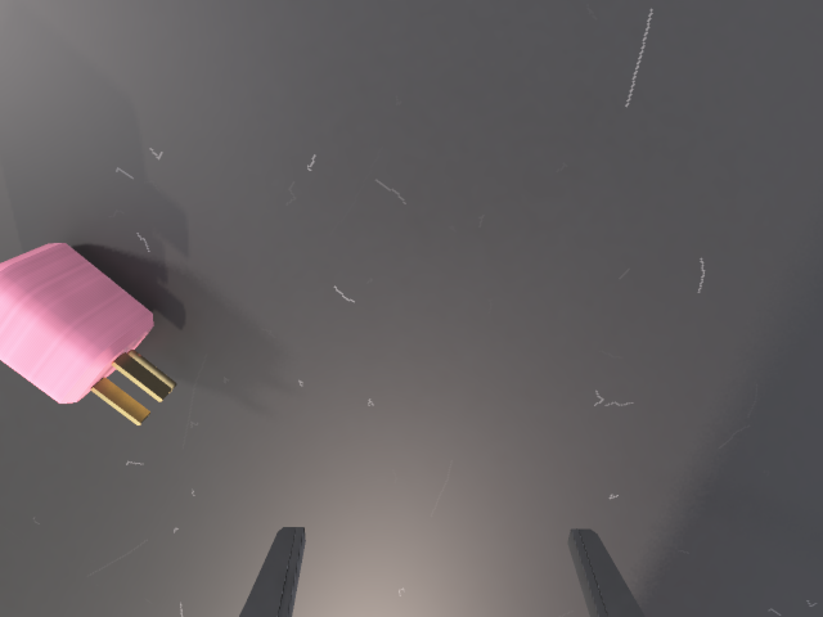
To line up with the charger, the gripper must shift left.
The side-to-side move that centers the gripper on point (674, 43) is 0.062 m right.
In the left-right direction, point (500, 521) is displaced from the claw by 0.028 m right.
